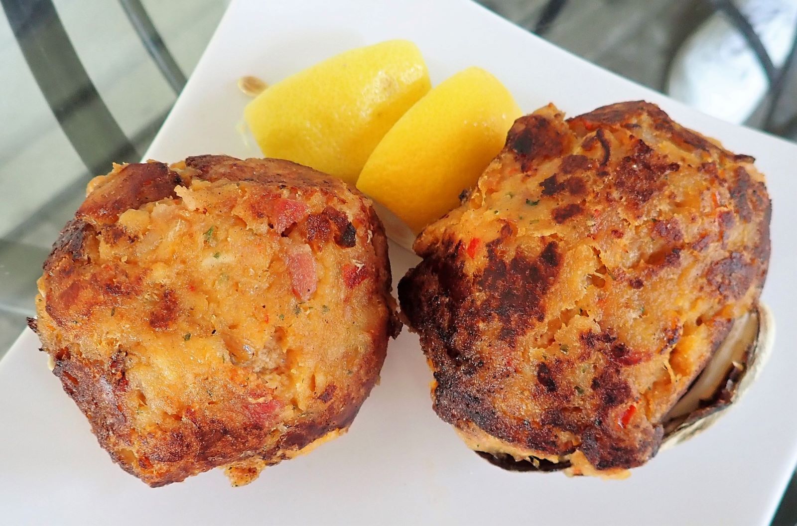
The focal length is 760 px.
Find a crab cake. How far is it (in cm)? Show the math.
Position in the image: (587, 287)
Edge pixels: (465, 440), (701, 137)
Span in pixels = √((701 − 465)² + (440 − 137)²) = 384 px
Physical span ≈ 9.2 cm
Depth = focal length × physical span / span in pixels = 760 × 9.2 / 384 = 18.2 cm
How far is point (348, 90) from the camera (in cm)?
23.3
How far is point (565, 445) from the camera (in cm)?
18.9
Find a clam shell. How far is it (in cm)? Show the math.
Position in the image: (702, 391)
Edge pixels: (508, 470), (774, 341)
Span in pixels = √((774 − 508)² + (470 − 341)²) = 296 px
Physical span ≈ 7.5 cm
Depth = focal length × physical span / span in pixels = 760 × 7.5 / 296 = 19.3 cm
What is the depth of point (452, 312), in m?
0.19
